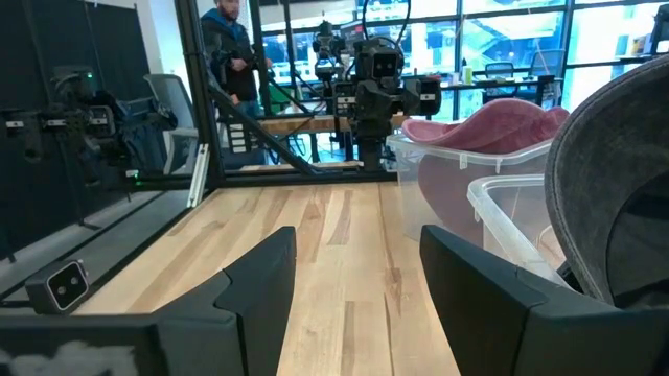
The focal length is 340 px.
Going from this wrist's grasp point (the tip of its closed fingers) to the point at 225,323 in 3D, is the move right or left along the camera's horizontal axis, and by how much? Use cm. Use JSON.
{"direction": "left", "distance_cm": 2.8}

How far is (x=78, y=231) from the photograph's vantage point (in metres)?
2.851

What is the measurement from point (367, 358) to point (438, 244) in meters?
0.255

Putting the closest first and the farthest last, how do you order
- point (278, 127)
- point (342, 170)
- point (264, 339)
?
1. point (264, 339)
2. point (342, 170)
3. point (278, 127)

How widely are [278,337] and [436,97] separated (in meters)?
0.557

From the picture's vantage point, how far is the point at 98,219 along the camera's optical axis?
9.935 ft

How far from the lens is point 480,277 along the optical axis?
0.072 meters

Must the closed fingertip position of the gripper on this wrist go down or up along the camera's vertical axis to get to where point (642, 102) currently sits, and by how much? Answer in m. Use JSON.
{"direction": "up", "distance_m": 0.061}

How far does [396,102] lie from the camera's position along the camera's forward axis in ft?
1.938

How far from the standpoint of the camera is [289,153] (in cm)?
76.4

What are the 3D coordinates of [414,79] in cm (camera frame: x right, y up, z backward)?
(13.9, 18.6, -57.9)

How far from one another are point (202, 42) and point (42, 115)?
335mm

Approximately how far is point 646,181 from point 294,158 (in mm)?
643

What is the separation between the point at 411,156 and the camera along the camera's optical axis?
0.444 metres

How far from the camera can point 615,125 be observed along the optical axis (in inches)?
6.79

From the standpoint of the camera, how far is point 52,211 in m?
2.655

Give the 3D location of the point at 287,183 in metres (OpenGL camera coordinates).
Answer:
(-0.104, 0.013, -0.788)

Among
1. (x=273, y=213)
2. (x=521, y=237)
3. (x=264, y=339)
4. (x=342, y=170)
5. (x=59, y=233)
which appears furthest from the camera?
(x=59, y=233)

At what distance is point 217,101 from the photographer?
73.8cm

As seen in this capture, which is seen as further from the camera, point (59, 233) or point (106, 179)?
point (59, 233)

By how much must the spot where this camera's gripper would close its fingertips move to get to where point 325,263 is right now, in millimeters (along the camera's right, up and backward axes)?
(-21, -83, -352)

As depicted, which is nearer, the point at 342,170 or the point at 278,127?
the point at 342,170

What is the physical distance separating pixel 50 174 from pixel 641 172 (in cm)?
341.3

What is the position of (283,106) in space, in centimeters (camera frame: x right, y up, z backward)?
(-33.2, 56.0, -229.6)

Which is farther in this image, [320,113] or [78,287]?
[320,113]

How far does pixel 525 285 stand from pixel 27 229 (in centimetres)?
334.3

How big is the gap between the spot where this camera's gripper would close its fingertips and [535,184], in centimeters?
24.6
